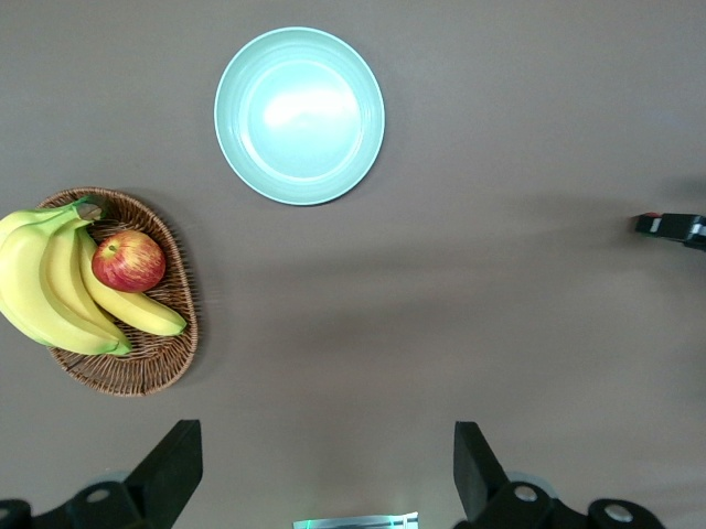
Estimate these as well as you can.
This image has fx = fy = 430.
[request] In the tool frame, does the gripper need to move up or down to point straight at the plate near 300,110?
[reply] up
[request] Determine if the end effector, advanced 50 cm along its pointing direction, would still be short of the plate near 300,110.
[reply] no
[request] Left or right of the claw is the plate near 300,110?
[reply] left
